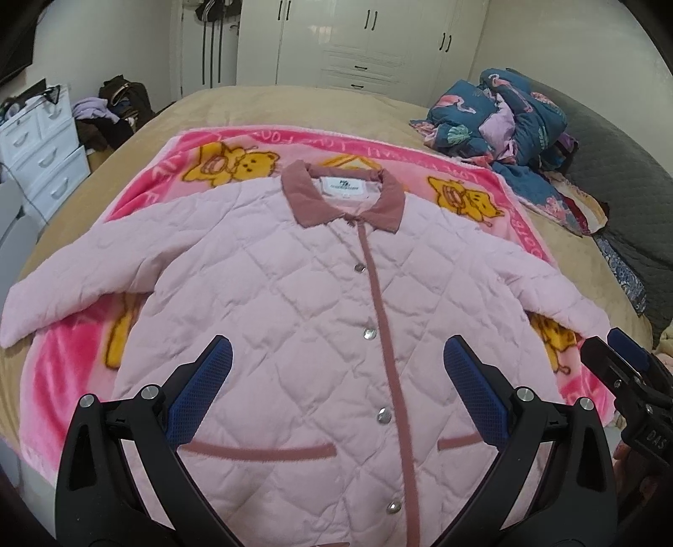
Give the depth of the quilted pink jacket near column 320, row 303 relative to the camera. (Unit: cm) The quilted pink jacket near column 320, row 303 sits about 30.1 cm away.
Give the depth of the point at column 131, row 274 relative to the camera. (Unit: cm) The point at column 131, row 274 sits about 24.9 cm away.
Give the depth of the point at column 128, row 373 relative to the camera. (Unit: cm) The point at column 128, row 373 sits about 18.3 cm away.
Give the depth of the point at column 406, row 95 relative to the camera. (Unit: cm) The point at column 406, row 95 sits about 218.0 cm away.
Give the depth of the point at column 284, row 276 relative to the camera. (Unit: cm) The point at column 284, row 276 sits about 32.0 cm away.
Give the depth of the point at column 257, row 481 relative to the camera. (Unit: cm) The point at column 257, row 481 sits about 15.3 cm away.
